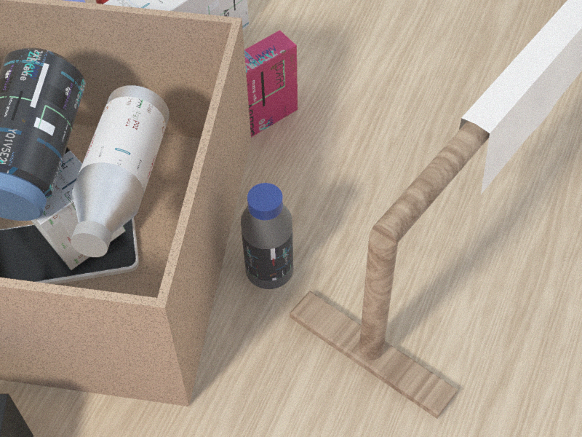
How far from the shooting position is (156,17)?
2.854ft

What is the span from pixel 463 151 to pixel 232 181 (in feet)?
0.85

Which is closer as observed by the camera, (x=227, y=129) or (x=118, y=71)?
(x=227, y=129)

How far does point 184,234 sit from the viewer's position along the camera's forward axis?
731 millimetres

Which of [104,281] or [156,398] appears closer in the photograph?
[156,398]

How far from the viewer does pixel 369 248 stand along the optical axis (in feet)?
2.34

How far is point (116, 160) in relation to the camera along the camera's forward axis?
0.80 m

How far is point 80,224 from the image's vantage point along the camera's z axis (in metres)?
0.78

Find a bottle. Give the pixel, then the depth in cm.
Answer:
[117,167], 79.8 cm

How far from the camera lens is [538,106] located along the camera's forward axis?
32.25 inches

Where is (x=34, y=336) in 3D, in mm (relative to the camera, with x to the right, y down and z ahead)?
(-203, 94, 768)

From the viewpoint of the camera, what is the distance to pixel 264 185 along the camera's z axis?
2.711 feet

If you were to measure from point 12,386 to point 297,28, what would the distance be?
1.659 ft

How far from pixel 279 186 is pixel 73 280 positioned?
22.2 centimetres

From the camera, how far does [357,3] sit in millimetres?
1118

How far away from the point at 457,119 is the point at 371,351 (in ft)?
1.00

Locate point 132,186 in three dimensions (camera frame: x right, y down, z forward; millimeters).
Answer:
(-131, -27, 799)

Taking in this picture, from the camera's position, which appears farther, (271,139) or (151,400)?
(271,139)
